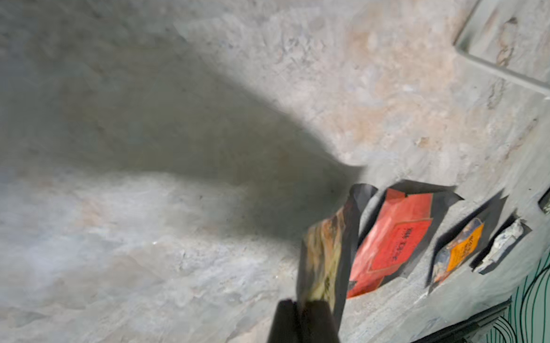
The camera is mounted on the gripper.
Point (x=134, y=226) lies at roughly 0.109 m from the camera.
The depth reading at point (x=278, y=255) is 0.156 m.
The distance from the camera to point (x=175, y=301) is 0.139 m.
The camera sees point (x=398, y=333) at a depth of 0.342 m.
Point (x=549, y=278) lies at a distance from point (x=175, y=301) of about 0.838 m.
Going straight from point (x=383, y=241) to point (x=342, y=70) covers 0.117 m.
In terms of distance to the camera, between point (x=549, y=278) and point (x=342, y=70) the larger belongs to point (x=549, y=278).
